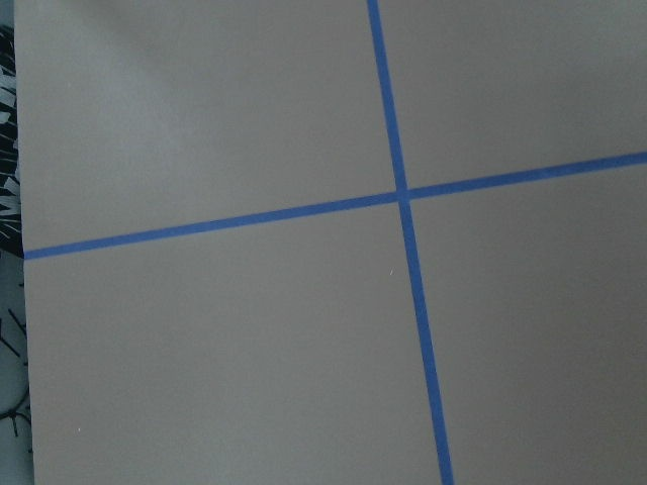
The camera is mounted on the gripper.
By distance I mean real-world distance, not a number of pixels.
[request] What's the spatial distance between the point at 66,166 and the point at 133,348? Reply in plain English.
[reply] A string stretched from the point at 66,166 to the point at 133,348 would measure 20.3 cm.
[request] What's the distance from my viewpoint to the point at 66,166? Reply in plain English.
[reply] The camera is separated from the point at 66,166 by 48.7 cm.
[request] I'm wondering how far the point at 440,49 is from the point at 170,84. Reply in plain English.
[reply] The distance of the point at 170,84 from the point at 440,49 is about 26.4 cm.
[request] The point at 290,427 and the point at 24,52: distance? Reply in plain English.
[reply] The distance of the point at 290,427 from the point at 24,52 is about 48.7 cm.
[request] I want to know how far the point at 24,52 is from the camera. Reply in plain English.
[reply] By my estimate, the point at 24,52 is 51.1 cm from the camera.
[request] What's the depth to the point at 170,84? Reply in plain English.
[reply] Seen from the camera, the point at 170,84 lies at a depth of 47.2 cm.
